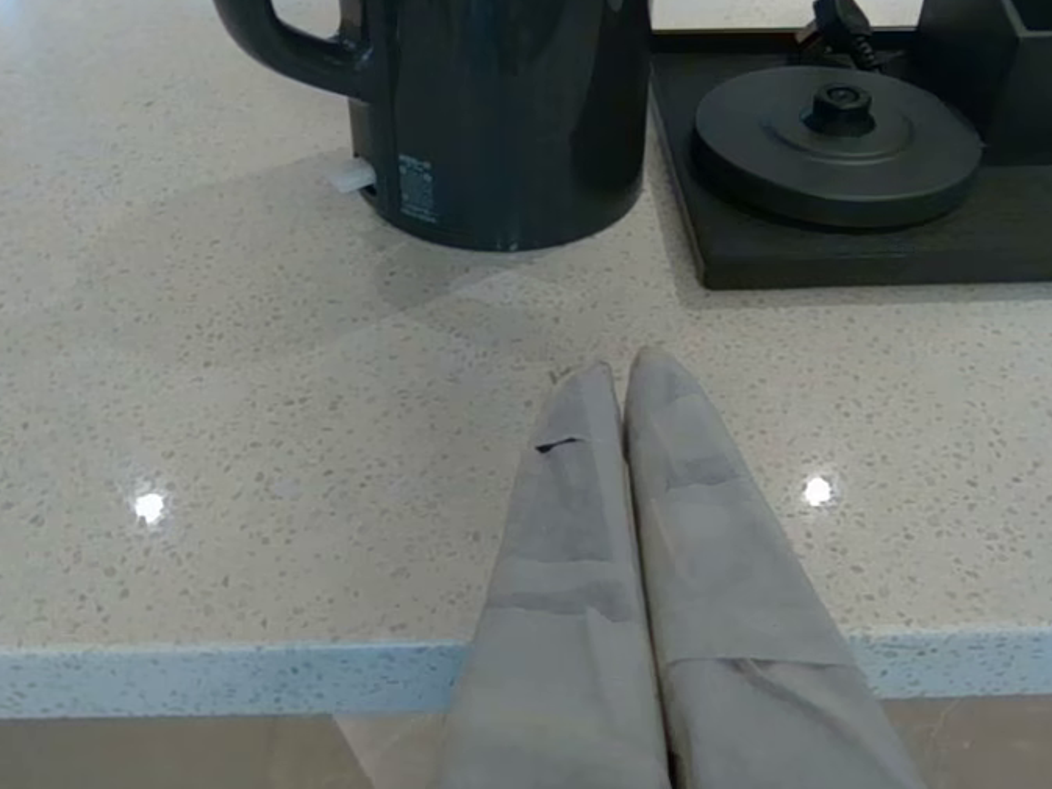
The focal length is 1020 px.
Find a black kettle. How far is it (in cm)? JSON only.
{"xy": [494, 50], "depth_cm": 40.5}
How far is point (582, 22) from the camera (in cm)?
40.8
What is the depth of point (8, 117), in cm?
55.4
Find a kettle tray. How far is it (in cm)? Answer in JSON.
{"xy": [1026, 228], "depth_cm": 47.3}
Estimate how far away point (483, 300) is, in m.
0.437
